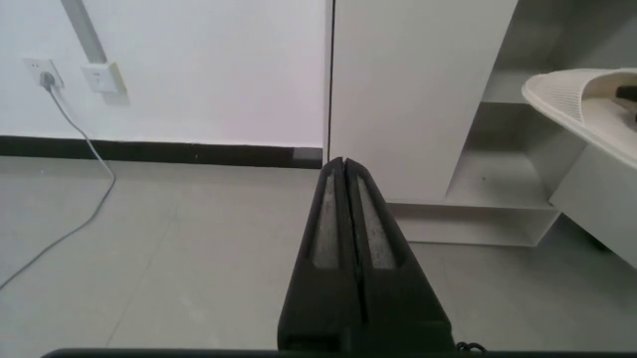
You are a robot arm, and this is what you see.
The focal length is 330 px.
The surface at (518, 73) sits 704 millimeters from the camera.
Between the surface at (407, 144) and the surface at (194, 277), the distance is 549 millimeters.
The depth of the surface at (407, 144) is 623 millimeters.
